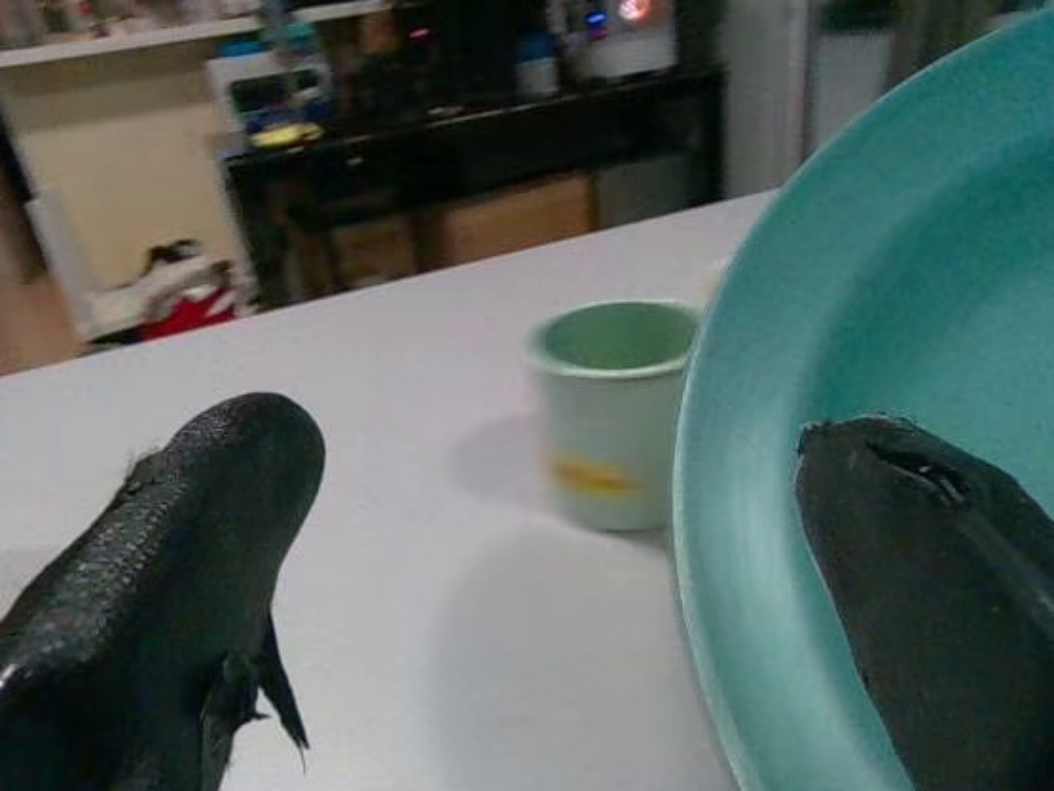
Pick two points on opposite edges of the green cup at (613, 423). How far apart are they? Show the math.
Physical size: about 10.9 cm
Edges: (613, 302), (613, 532)
Apparent size = 532 - 302 = 230 px
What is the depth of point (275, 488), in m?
0.09
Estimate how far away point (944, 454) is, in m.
0.08
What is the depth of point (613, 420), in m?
0.33
